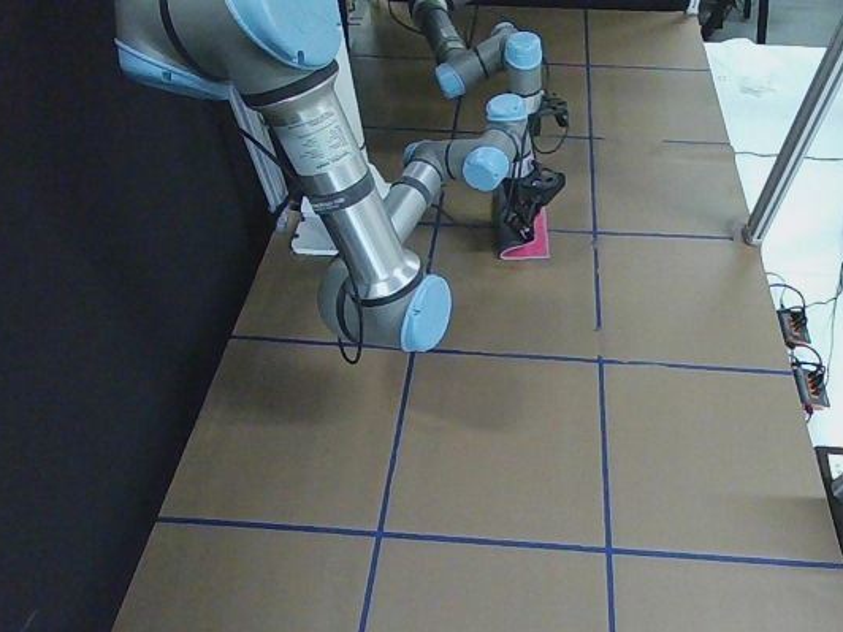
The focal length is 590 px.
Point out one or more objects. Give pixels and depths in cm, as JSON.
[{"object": "pink towel with white edge", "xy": [539, 247], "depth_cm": 141.1}, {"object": "aluminium frame post", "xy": [794, 159], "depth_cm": 123.4}, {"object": "black power strip", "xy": [793, 320], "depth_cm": 137.7}]
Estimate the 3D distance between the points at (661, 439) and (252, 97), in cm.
88.2
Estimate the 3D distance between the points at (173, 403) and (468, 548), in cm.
71.7
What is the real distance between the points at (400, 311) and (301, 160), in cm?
23.9
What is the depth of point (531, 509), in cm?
104.9
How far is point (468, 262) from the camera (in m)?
1.41
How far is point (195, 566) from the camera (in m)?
0.99
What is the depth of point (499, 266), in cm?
139.4
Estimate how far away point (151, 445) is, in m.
1.18
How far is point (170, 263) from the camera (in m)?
1.17
